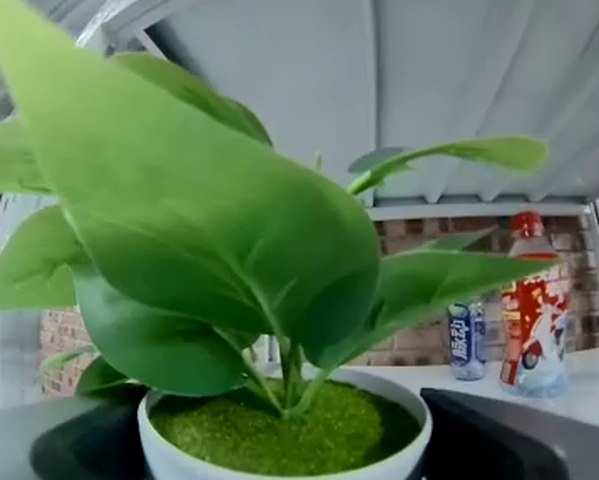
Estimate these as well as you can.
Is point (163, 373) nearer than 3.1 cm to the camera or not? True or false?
False.
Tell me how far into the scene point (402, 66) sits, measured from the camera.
26.4 cm.
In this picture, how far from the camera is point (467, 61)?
24.0 cm.
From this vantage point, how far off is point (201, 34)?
22.2 cm.
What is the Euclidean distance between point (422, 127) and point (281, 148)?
23.4 cm.
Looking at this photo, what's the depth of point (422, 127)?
36.8 cm.
